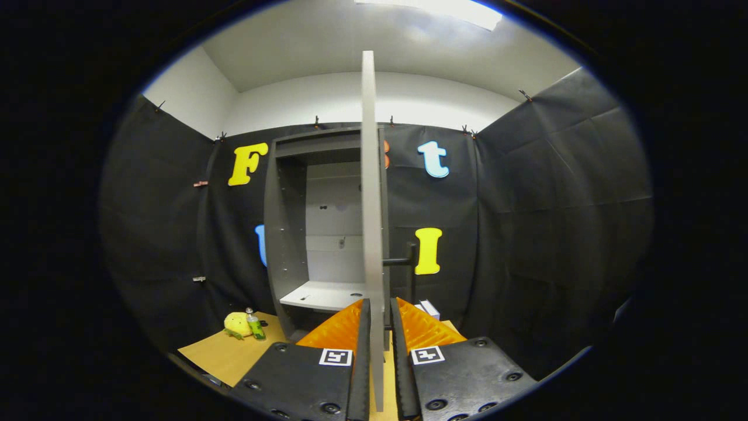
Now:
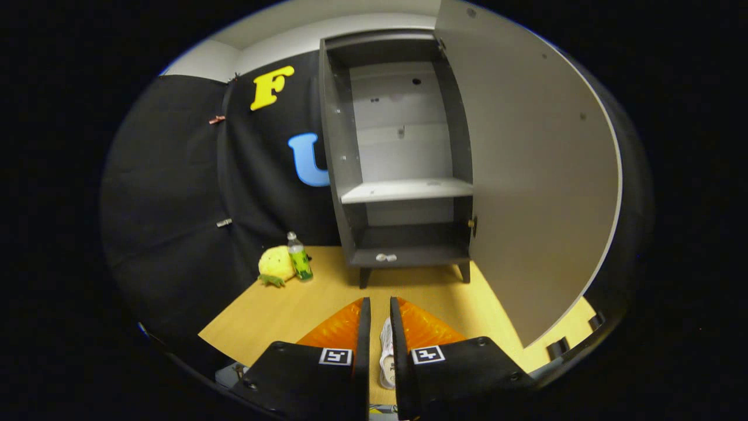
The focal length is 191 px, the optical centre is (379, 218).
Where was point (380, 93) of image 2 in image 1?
[329, 200]
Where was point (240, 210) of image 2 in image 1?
[213, 272]
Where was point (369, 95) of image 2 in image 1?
[319, 201]
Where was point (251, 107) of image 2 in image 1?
[229, 183]
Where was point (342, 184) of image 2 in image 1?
[281, 286]
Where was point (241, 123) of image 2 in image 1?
[219, 195]
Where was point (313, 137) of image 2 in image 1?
hidden
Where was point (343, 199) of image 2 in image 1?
[280, 300]
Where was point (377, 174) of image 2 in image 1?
[319, 276]
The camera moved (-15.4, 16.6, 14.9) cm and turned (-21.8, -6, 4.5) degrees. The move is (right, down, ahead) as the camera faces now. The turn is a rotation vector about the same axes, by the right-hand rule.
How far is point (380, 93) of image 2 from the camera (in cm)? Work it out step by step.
Same point in image 1: (329, 200)
Lens distortion: too large to triangulate
Depth by eye ≈ 59.5 cm
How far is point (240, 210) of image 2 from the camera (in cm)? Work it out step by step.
Same point in image 1: (213, 272)
Lens distortion: too large to triangulate
Depth by eye ≈ 83.2 cm
